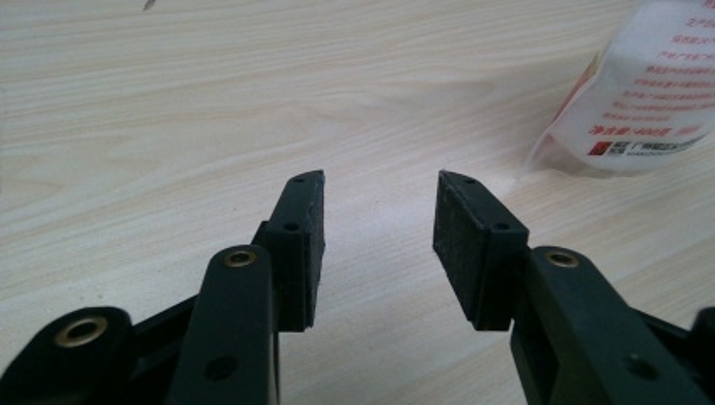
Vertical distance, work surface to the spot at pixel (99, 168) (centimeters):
0.0
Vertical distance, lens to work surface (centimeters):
14.2
